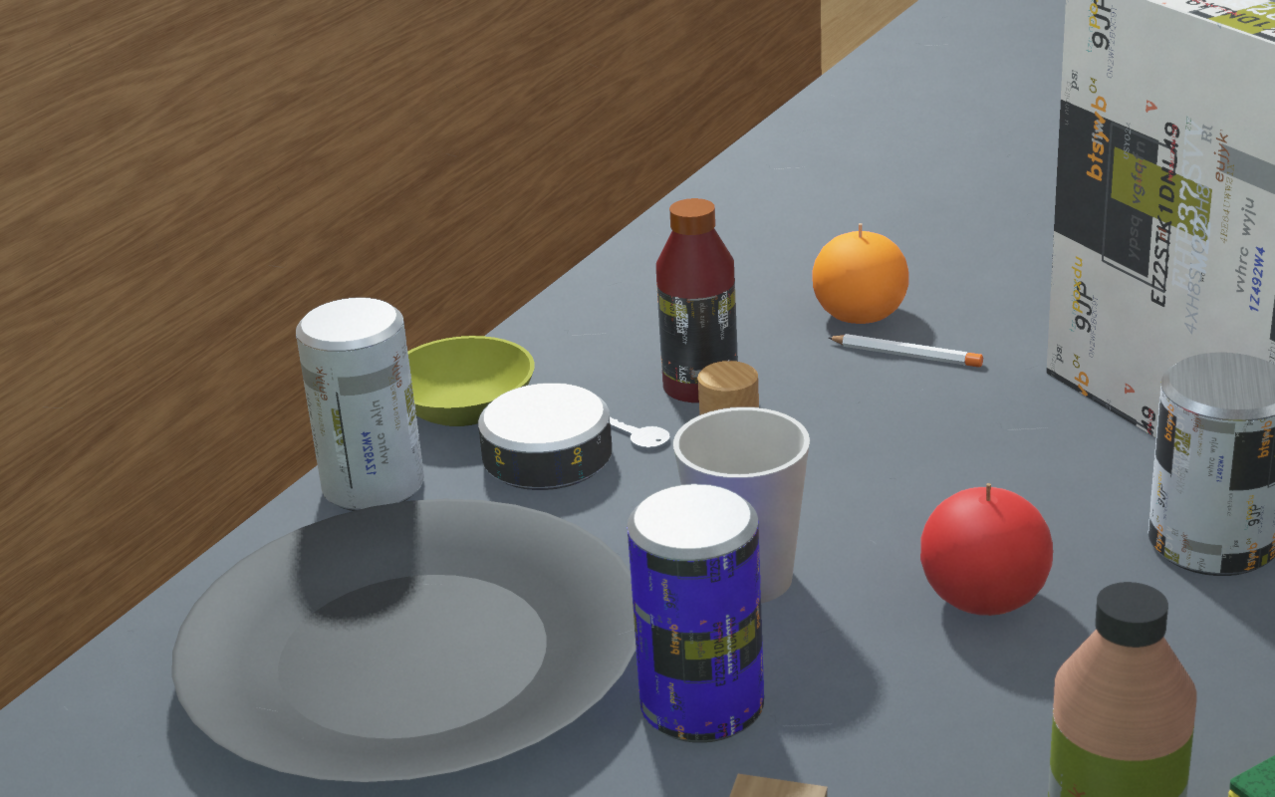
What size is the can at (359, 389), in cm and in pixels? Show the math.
Real size ~ 13.0 cm
Edges: (345, 299), (378, 504)
Size in the image = sqrt((378 - 345)**2 + (504 - 299)**2) = 208 px
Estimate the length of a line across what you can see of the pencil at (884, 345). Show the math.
Real size ~ 11.2 cm
Edges: (828, 337), (982, 361)
Size in the image = sqrt((982 - 828)**2 + (361 - 337)**2) = 156 px
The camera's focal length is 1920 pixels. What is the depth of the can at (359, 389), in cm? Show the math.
Distance from the camera = focal length * real size / size in the image = 1920 * 13.0 / 208 = 120.0 cm
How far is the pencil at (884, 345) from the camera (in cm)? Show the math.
Distance from the camera = focal length * real size / size in the image = 1920 * 11.2 / 156 = 137.8 cm
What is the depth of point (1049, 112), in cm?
173.4
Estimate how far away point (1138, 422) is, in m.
1.25
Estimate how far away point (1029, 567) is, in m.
1.05
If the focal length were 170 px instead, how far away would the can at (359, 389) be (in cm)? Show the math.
Distance from the camera = focal length * real size / size in the image = 170 * 13.0 / 208 = 10.6 cm
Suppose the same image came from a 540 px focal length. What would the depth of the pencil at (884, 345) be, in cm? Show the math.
Distance from the camera = focal length * real size / size in the image = 540 * 11.2 / 156 = 38.8 cm
